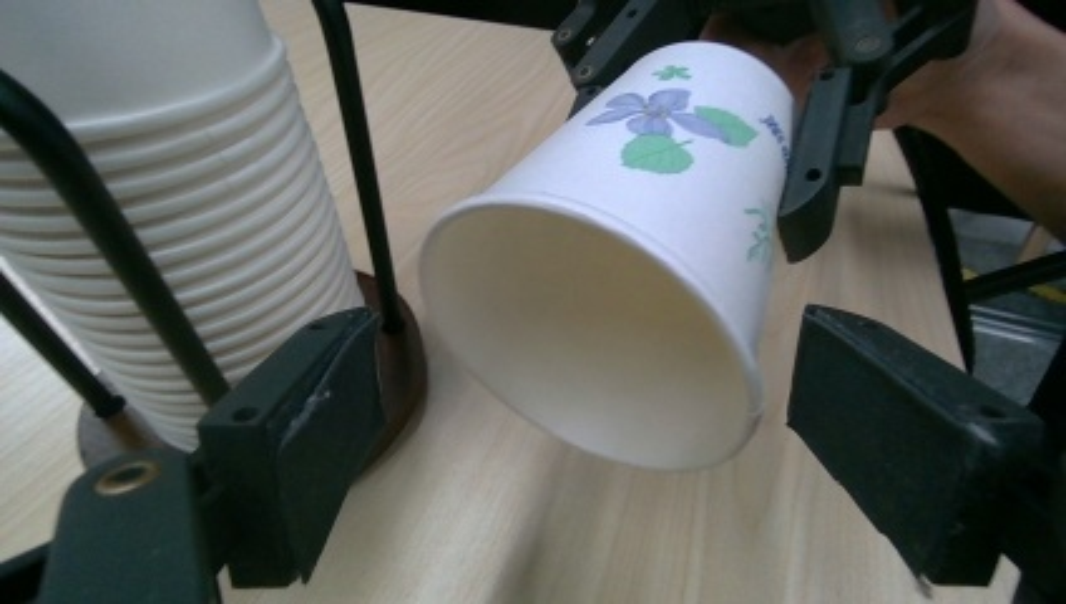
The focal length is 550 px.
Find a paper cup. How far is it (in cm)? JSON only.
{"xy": [597, 265], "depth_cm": 8.7}
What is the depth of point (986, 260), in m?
1.030
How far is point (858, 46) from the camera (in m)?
0.124
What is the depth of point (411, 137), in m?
0.336
